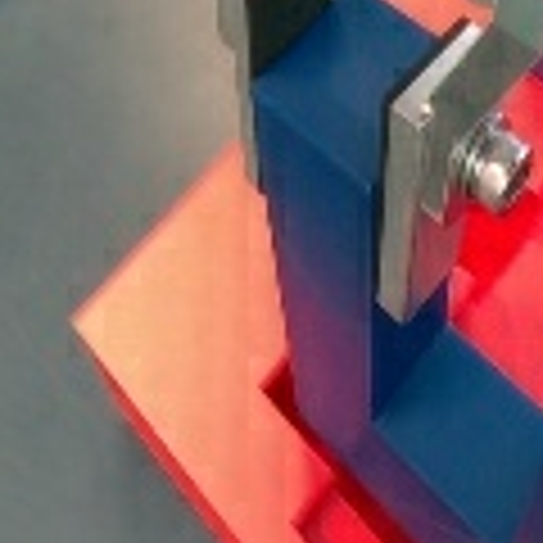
Between the spot at pixel 527,205 and the spot at pixel 101,205, the one closer to the camera is the spot at pixel 527,205.
Comparing the spot at pixel 178,11 with the spot at pixel 314,513, the object at greater depth is the spot at pixel 178,11.
The camera is separated from the spot at pixel 337,142 by 13 cm.
